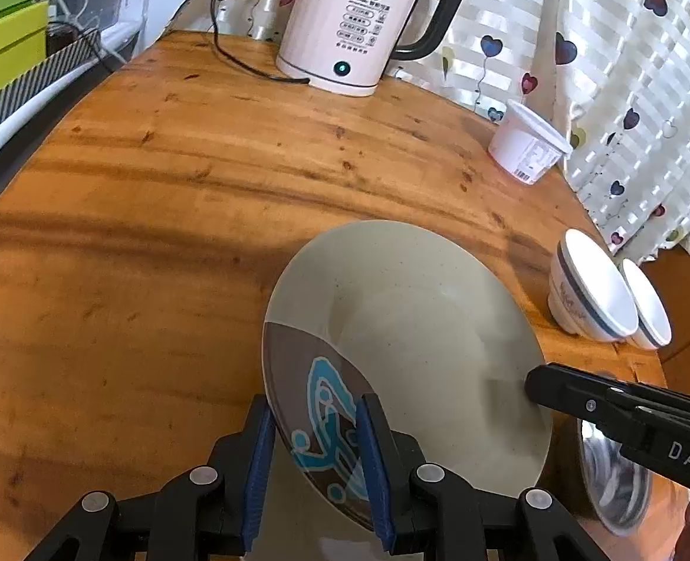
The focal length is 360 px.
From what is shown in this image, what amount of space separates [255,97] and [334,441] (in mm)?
356

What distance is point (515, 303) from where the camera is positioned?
0.626 ft

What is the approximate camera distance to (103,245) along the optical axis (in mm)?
183

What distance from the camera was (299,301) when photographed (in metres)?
0.139

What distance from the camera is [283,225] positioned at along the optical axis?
0.799 ft

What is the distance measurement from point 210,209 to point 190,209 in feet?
0.045

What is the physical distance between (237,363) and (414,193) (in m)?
0.232

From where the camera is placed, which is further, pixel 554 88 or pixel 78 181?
pixel 554 88

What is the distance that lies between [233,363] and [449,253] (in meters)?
0.128

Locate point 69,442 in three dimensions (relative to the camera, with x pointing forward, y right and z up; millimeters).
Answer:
(117, -125, -72)

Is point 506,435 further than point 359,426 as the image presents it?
Yes

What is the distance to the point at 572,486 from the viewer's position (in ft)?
0.575

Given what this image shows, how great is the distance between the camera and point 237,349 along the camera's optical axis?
17.9 centimetres

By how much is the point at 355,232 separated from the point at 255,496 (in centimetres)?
12.5

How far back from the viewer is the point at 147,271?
0.609ft

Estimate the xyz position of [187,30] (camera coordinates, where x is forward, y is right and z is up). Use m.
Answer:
(0.455, -0.245, 0.424)

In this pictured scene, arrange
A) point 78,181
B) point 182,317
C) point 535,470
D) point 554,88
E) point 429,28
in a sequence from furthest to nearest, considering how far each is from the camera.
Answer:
1. point 554,88
2. point 429,28
3. point 78,181
4. point 182,317
5. point 535,470

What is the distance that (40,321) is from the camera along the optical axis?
0.142 metres

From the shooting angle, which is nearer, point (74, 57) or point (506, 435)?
point (506, 435)

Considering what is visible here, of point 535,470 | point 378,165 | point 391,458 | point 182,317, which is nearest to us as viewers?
point 391,458

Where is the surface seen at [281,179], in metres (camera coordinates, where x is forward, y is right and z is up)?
(0.273, -0.049, 0.079)

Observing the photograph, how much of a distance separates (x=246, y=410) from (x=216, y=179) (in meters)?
0.170

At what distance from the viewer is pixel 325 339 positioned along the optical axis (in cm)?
14.0
